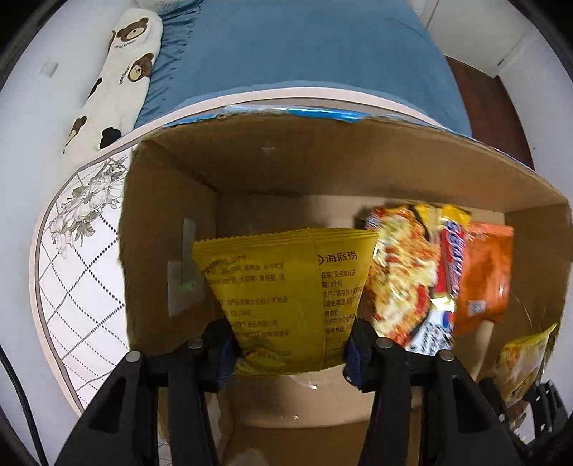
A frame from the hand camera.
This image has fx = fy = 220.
What distance is point <415, 258> from the camera at in inches? Return JSON. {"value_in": 5.3}
what is distance between point <463, 203> and point <298, 256>
Answer in inches. Return JSON. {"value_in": 6.2}
In this image, which is closer: point <150, 350> or point <410, 266>? Return JSON. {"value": "point <150, 350>"}
How far into the scene is point <463, 203>, counting from the camera in inches? Return JSON. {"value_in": 5.5}
How far off is point <466, 310> from whoever took this picture in inches? Return JSON. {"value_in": 5.5}
Let me check the distance from point <410, 266> to point <466, 310>. Answer in inches. Return JSON. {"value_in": 3.2}
Judging from the image, how far is point <415, 258> from point <362, 183> in inches? Return JSON. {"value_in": 2.5}
